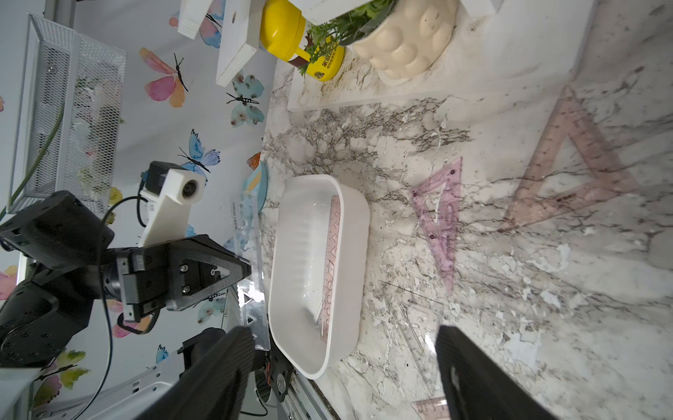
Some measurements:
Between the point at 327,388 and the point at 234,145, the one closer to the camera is the point at 327,388.
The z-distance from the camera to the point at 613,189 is 16.4cm.
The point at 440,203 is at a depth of 25.6cm.
